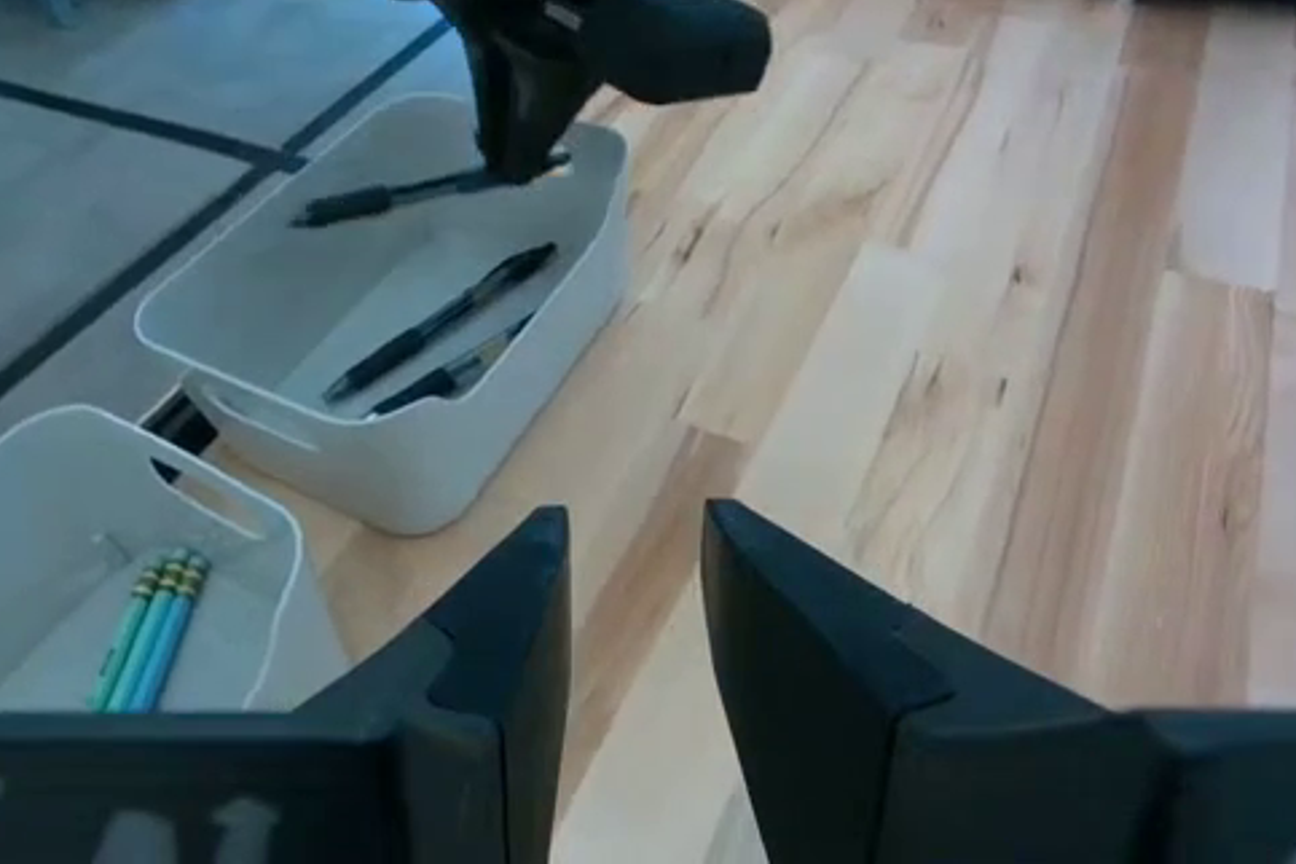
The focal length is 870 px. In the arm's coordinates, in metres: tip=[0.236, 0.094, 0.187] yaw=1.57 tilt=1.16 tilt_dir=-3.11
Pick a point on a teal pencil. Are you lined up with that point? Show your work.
Teal pencil: at (151, 572)
Spot straight below the gripper: below the picture
Gap right in the picture ≈ -0.185 m
Gap up in the picture ≈ 0.130 m
Picture right, in the arm's axes = (cos(yaw), sin(yaw)) = (cos(1.57), sin(1.57)) = (0.001, 1.000)
Picture up, in the arm's axes = (-sin(yaw), cos(yaw)) = (-1.000, 0.001)
Move = gap right × picture right + gap up × picture up = -0.185 × (0.001, 1.000) + 0.130 × (-1.000, 0.001) = (-0.130, -0.185) m
New position = tip + move = (0.236, 0.094) + (-0.130, -0.185) = (0.106, -0.091) m
Distance to move = √((-0.130)² + (-0.185)²) = 0.226 m
Lined up (within 0.02 m)? 0.226 ≥ 0.02, so no
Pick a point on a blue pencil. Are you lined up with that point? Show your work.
Blue pencil: at (156, 666)
Spot straight below the gripper: below the picture
Gap right in the picture ≈ -0.172 m
Gap up in the picture ≈ 0.092 m
Picture right, in the arm's axes = (cos(yaw), sin(yaw)) = (cos(1.57), sin(1.57)) = (0.001, 1.000)
Picture up, in the arm's axes = (-sin(yaw), cos(yaw)) = (-1.000, 0.001)
Move = gap right × picture right + gap up × picture up = -0.172 × (0.001, 1.000) + 0.092 × (-1.000, 0.001) = (-0.092, -0.172) m
New position = tip + move = (0.236, 0.094) + (-0.092, -0.172) = (0.144, -0.078) m
Distance to move = √((-0.092)² + (-0.172)²) = 0.195 m
Lined up (within 0.02 m)? 0.195 ≥ 0.02, so no
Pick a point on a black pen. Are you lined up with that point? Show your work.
Black pen: at (527, 261)
Spot straight below the gripper: below the picture
Gap right in the picture ≈ -0.039 m
Gap up in the picture ≈ 0.307 m
Picture right, in the arm's axes = (cos(yaw), sin(yaw)) = (cos(1.57), sin(1.57)) = (0.001, 1.000)
Picture up, in the arm's axes = (-sin(yaw), cos(yaw)) = (-1.000, 0.001)
Move = gap right × picture right + gap up × picture up = -0.039 × (0.001, 1.000) + 0.307 × (-1.000, 0.001) = (-0.307, -0.039) m
New position = tip + move = (0.236, 0.094) + (-0.307, -0.039) = (-0.071, 0.055) m
Distance to move = √((-0.307)² + (-0.039)²) = 0.309 m
Lined up (within 0.02 m)? 0.309 ≥ 0.02, so no
